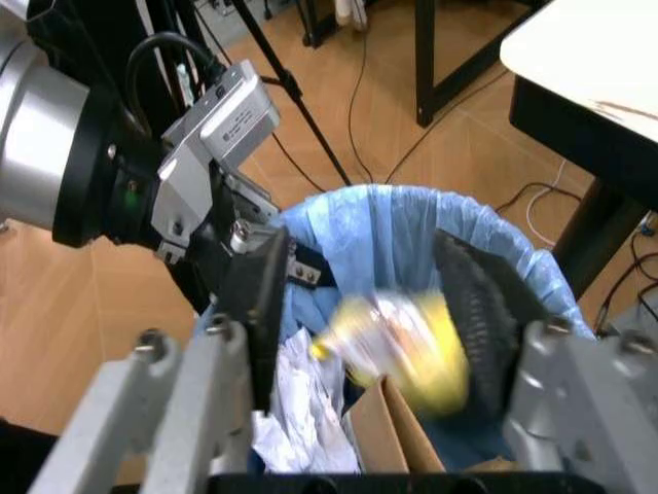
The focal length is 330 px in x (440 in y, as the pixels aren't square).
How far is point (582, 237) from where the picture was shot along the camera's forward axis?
333mm

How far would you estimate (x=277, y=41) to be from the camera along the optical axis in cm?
206.4

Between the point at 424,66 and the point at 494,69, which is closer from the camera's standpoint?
the point at 424,66

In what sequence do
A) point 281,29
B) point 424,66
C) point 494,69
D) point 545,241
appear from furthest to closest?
point 281,29, point 494,69, point 424,66, point 545,241

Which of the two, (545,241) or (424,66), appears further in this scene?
(424,66)

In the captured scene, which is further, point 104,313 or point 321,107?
point 321,107

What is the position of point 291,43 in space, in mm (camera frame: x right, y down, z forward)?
(-210, -916, 2008)

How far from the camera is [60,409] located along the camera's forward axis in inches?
43.07

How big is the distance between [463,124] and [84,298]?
5.291 ft

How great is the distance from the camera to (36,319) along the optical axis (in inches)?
51.82

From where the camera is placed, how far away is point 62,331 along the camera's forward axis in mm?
1256

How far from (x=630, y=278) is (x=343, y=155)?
970 mm

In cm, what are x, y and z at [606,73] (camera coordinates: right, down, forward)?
(18.7, -8.6, 22.1)

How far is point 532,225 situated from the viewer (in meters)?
1.043

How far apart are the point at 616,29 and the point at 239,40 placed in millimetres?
2308

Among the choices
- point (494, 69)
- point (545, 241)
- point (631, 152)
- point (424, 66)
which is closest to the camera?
point (631, 152)

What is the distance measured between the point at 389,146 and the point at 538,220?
1.904 feet

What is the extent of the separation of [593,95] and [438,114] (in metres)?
1.283

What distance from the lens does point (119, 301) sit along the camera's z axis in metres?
1.278

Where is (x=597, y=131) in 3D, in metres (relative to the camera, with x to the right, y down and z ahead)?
(0.181, -0.057, 0.220)

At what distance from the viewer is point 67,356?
119.2 cm

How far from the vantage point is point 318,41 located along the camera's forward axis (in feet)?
6.234

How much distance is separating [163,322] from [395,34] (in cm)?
157.7
